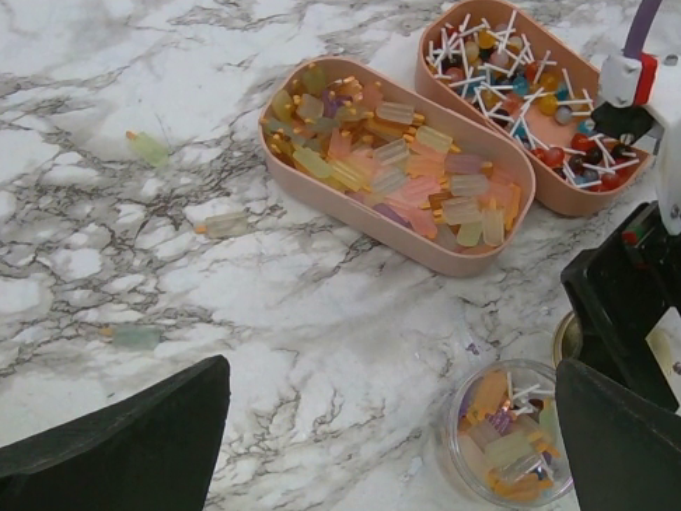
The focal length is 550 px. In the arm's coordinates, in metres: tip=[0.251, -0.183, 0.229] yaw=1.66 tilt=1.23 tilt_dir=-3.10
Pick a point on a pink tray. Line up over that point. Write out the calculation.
Pink tray: at (475, 140)
Going straight down, the gripper lands at: (360, 448)
Error right in the image: about 0.074 m
Error up in the image: about 0.214 m
Image right, in the arm's axes = (cos(yaw), sin(yaw)) = (cos(1.66), sin(1.66)) = (-0.089, 0.996)
Image up, in the arm's axes = (-sin(yaw), cos(yaw)) = (-0.996, -0.089)
Move = error right * image right + error up * image up = 0.074 * (-0.089, 0.996) + 0.214 * (-0.996, -0.089) = (-0.220, 0.055) m
Goal = tip + move = (0.251, -0.183) + (-0.220, 0.055) = (0.031, -0.128) m
Distance to move = sqrt((-0.220)^2 + 0.055^2) = 0.227 m
Lined up to begin with (within 0.02 m)? 0.227 >= 0.02, so no
